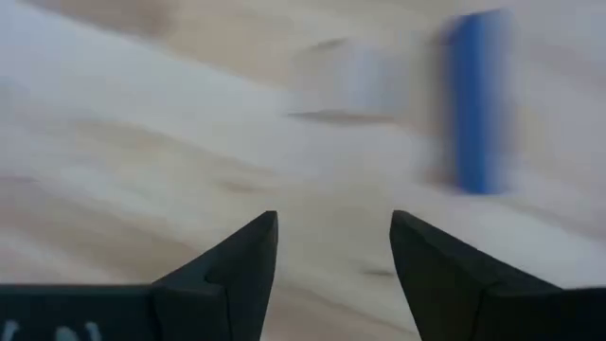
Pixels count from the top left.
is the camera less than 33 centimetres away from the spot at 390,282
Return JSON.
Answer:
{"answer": true}
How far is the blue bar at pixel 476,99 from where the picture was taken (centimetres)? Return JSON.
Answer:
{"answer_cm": 15.3}
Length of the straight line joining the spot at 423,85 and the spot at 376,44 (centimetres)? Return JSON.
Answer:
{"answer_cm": 3.1}
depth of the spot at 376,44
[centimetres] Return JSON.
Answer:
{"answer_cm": 15.4}
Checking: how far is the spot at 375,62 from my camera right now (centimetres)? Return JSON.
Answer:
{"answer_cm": 15.5}
